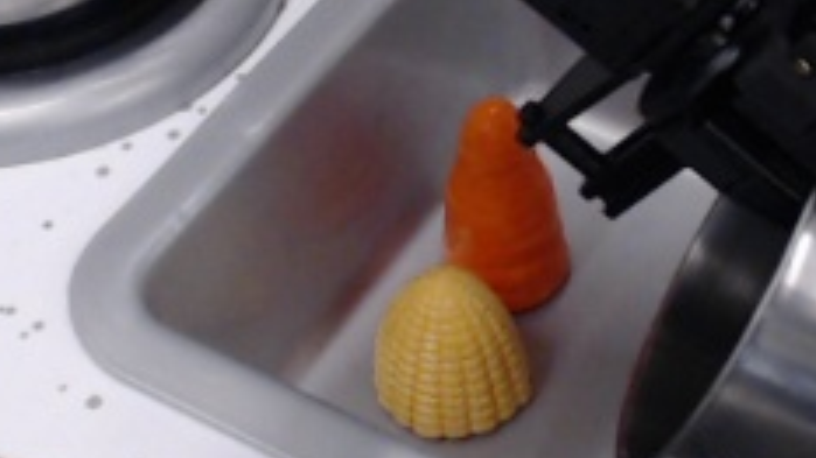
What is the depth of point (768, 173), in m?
0.424
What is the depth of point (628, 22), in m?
0.409
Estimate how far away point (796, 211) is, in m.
0.426
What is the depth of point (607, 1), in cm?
40.7
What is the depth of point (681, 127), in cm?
42.1
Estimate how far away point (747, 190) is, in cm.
42.5
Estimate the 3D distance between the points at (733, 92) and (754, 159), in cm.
1.4
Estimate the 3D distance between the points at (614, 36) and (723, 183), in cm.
3.9
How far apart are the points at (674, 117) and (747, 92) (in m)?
0.020
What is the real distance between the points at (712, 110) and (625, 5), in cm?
3.2
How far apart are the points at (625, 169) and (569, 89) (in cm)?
2.2
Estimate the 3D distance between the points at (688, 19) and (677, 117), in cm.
2.6
